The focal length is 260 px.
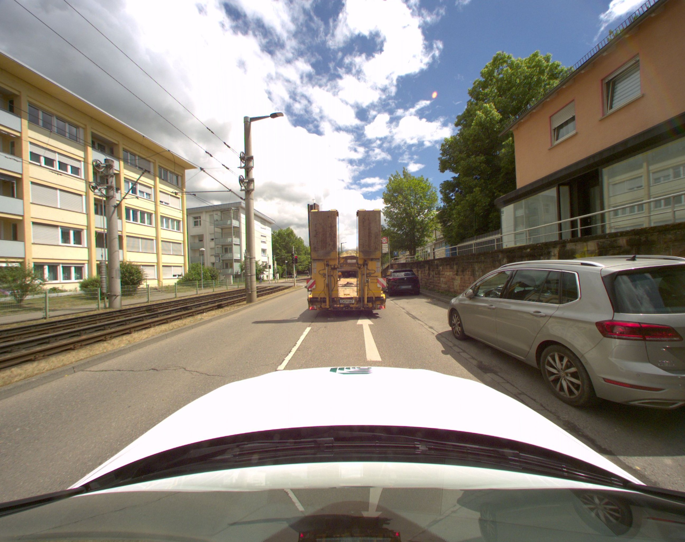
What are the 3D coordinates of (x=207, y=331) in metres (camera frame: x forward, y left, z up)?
(6.79, 3.70, -1.62)

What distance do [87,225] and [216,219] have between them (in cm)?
2610

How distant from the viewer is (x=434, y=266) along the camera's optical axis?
47.6ft

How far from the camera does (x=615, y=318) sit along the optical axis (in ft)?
7.92

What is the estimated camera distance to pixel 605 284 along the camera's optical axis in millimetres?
2489

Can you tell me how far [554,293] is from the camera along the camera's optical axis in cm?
305

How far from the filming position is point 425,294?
1404 cm

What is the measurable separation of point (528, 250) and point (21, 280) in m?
22.1

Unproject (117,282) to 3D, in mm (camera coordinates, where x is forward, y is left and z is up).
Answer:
(13560, 12141, -671)

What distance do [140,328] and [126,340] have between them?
2.20 meters

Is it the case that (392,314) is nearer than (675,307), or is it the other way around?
(675,307)

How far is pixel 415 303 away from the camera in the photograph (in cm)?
1134

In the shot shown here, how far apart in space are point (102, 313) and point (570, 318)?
632 inches

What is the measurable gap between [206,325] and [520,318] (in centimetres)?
772

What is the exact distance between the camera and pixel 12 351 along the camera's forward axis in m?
6.13

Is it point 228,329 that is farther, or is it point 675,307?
point 228,329

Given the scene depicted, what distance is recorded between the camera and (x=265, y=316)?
8.85 meters

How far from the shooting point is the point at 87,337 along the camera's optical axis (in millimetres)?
6382

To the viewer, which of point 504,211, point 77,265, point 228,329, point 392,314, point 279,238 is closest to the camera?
point 228,329

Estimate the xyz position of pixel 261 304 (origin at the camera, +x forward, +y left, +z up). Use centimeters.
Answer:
(1218, 409, -164)

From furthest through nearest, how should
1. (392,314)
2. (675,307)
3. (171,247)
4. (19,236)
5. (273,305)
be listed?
(171,247), (19,236), (273,305), (392,314), (675,307)

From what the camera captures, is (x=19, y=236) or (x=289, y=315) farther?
(x=19, y=236)

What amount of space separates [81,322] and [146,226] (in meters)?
18.5
